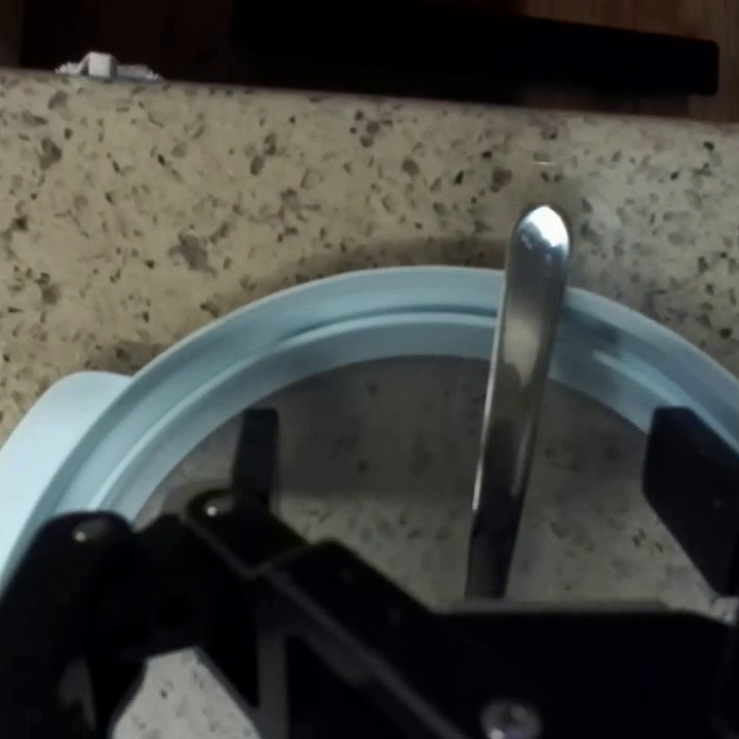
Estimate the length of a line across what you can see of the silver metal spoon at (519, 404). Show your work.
Real size ≈ 1.1 cm
Edge pixels: (486, 399), (539, 407)
Apparent size = √((539 - 486)² + (407 - 399)²) = 54 px
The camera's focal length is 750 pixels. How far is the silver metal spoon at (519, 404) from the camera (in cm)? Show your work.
Depth = focal length × real size / apparent size = 750 × 1.1 / 54 = 15.3 cm
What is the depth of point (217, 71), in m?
1.005
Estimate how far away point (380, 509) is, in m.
0.162
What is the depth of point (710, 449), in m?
0.140
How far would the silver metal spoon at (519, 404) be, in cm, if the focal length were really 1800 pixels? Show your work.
Depth = focal length × real size / apparent size = 1800 × 1.1 / 54 = 36.7 cm
